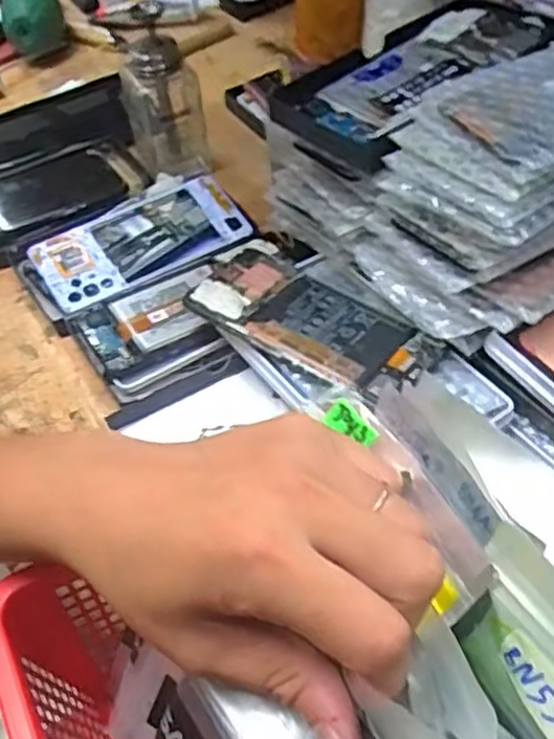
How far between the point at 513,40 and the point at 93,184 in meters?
0.322

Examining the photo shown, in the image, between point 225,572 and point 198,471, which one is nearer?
point 225,572

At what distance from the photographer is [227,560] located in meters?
0.195

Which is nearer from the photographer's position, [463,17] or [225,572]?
[225,572]

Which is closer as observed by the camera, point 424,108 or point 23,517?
point 23,517

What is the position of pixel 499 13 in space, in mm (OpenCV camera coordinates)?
(143, -223, 508)

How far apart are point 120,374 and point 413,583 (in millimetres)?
298

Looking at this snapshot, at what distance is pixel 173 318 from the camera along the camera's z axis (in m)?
0.486

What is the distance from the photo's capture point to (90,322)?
1.611 feet

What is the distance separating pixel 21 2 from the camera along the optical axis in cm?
72.8

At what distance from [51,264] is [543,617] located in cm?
43.4

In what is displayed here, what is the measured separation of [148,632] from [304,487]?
74mm

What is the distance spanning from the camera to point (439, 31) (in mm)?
504

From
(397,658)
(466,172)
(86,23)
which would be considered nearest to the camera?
(397,658)

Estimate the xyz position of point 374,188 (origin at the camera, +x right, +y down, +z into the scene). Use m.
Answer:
(0.056, -0.101, 0.437)

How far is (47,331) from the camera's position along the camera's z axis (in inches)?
20.09

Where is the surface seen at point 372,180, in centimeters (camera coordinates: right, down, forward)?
(5.5, -10.4, 43.4)

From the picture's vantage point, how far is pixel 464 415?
27.8 centimetres

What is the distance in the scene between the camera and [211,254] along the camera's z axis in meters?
0.542

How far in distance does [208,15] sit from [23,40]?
19.0 cm

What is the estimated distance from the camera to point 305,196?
49.3 cm

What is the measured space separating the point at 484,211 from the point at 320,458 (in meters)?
0.202

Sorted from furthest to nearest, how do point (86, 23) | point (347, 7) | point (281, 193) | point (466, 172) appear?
point (86, 23)
point (347, 7)
point (281, 193)
point (466, 172)
